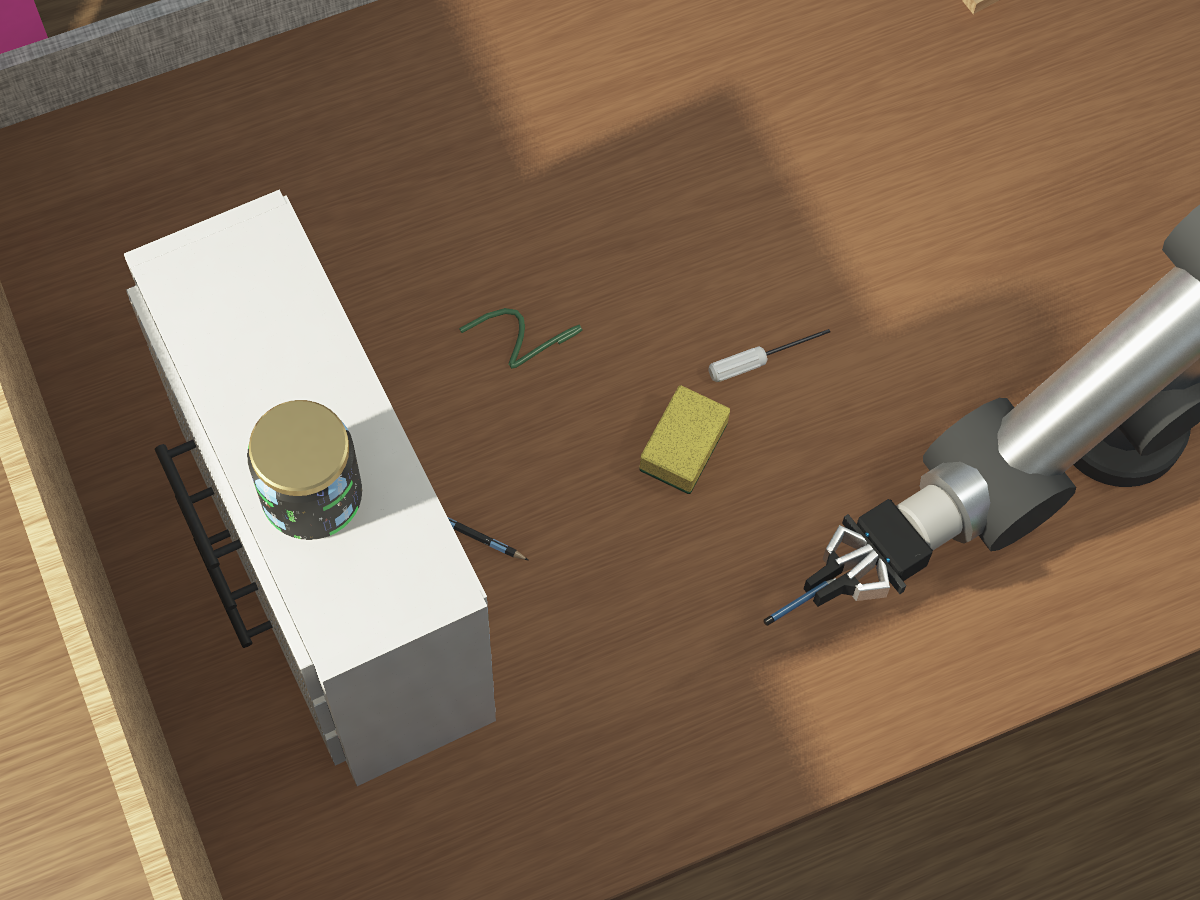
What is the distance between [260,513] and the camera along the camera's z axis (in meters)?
1.902

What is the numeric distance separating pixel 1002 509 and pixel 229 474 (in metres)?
0.775

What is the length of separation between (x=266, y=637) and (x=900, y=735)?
25.95 inches

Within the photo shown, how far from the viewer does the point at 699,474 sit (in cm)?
231.4

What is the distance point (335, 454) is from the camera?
1.800 metres

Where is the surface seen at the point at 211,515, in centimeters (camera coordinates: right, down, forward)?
(-41.0, 6.9, 229.7)

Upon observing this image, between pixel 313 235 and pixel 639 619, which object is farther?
pixel 313 235

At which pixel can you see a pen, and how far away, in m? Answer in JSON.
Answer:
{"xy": [795, 603], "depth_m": 2.152}

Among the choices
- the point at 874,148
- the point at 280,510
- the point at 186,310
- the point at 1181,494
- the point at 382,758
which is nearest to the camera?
the point at 280,510

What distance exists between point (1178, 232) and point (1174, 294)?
60mm

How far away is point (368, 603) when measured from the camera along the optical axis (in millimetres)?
1873

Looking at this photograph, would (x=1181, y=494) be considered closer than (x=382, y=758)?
No

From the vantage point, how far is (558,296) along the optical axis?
2.404 m

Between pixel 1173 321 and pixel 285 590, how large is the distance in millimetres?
870

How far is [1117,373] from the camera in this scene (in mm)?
2100

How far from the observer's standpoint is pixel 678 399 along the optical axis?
2.316 meters

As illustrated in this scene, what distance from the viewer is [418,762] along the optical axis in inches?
86.66

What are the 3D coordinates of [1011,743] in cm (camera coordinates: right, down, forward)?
(57.7, 41.1, 305.0)
